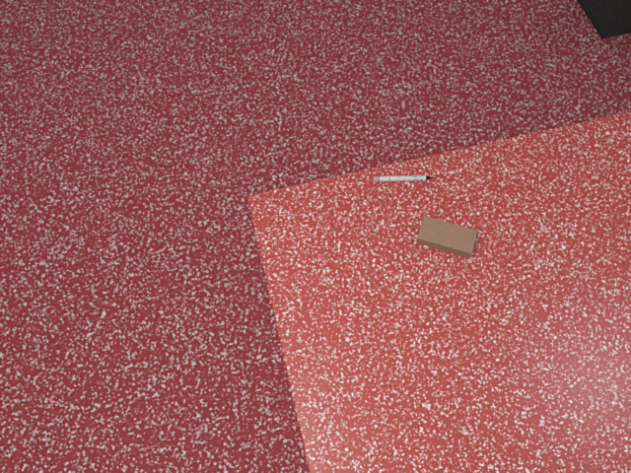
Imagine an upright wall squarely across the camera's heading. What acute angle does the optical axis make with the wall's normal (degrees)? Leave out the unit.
62

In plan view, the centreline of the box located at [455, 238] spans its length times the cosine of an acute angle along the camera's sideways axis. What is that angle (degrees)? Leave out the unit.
19

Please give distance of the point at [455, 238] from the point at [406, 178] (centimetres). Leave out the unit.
14

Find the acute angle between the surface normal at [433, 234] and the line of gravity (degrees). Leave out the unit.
0

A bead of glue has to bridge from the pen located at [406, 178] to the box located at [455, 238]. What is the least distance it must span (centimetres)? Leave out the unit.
8

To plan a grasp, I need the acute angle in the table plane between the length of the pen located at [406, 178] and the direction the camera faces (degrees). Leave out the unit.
88

